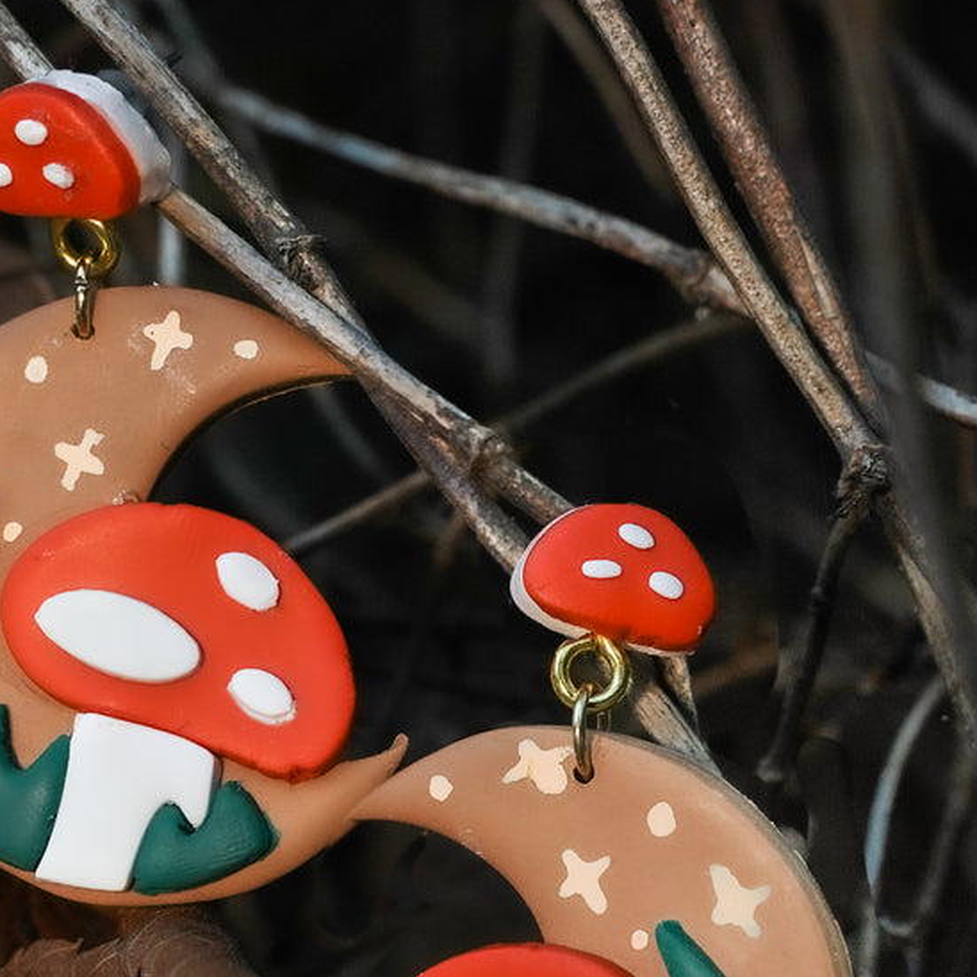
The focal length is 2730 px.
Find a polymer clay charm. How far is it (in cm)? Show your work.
Pixel: (95, 582)
Opposite edges: (27, 82), (139, 895)
Apparent size = sqrt((139 - 27)^2 + (895 - 82)^2) = 821 px
Real size: about 5.8 cm
Depth = focal length * real size / apparent size = 2730 * 5.8 / 821 = 19.3 cm
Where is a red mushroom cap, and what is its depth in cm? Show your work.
Pixel: (184, 633)
Opposite edges: (20, 560), (353, 708)
Apparent size = sqrt((353 - 20)^2 + (708 - 560)^2) = 364 px
Real size: about 2.5 cm
Depth = focal length * real size / apparent size = 2730 * 2.5 / 364 = 18.8 cm
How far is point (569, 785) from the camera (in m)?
0.183
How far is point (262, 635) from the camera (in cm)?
19.2
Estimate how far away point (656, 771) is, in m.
0.181
